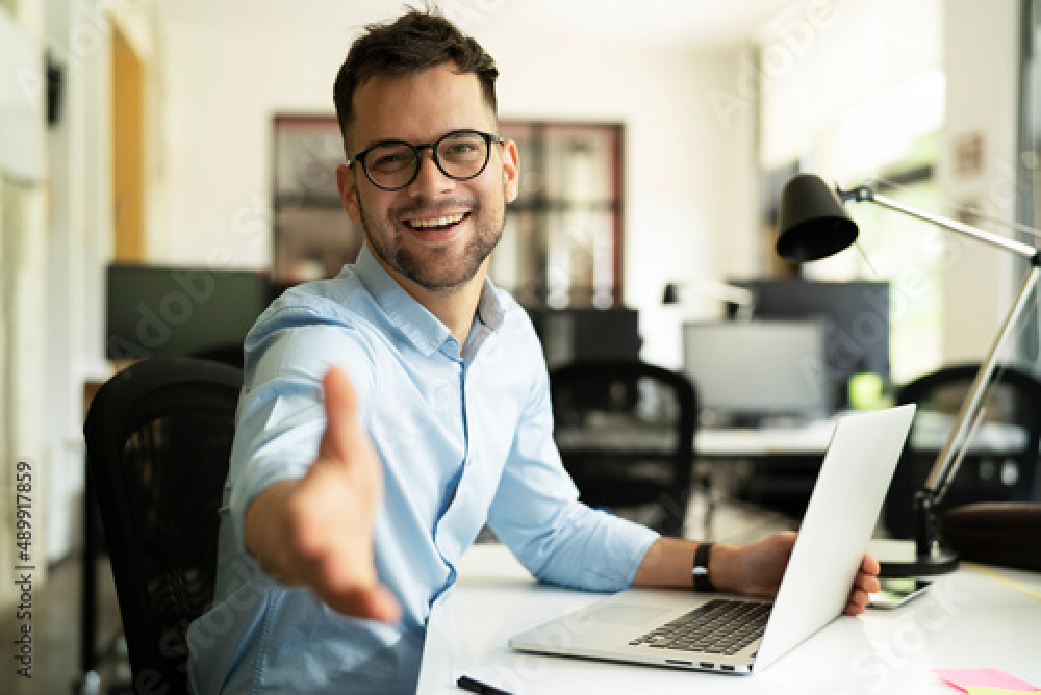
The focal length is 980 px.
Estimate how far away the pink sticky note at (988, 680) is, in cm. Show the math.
Endpoints: (935, 671), (1040, 690)
Physical span ≈ 9.6 cm
Apparent span = sqrt((1040 - 935)^2 + (690 - 671)^2) = 107 px
Distance = focal length * physical span / apparent span = 980 * 9.6 / 107 = 87.9 cm
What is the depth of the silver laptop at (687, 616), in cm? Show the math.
Endpoints: (545, 654), (915, 406)
Physical span ≈ 42.4 cm
Apparent span = sqrt((915 - 545)^2 + (654 - 406)^2) = 445 px
Distance = focal length * physical span / apparent span = 980 * 42.4 / 445 = 93.4 cm
